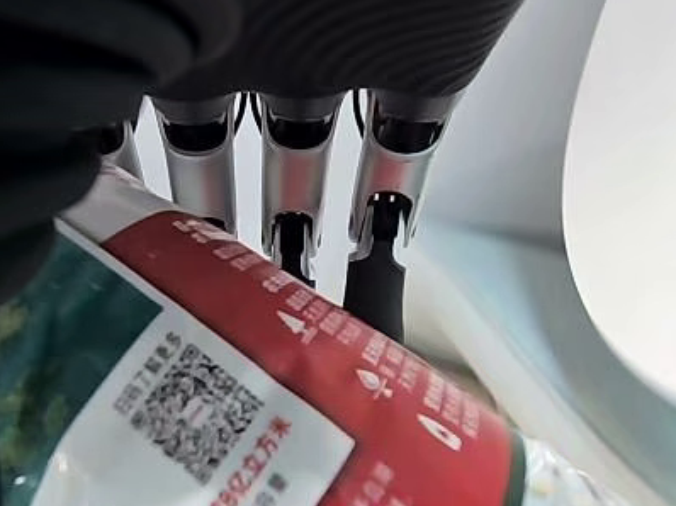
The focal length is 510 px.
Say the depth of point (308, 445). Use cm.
6.9 centimetres from the camera.

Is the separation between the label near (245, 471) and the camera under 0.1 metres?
yes

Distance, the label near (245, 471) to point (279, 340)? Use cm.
Roughly 1.9 centimetres in a straight line.

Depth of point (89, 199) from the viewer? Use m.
It's roughly 0.083 metres from the lens.

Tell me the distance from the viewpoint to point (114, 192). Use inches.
It's about 3.4 inches away.

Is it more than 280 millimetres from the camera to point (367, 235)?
no

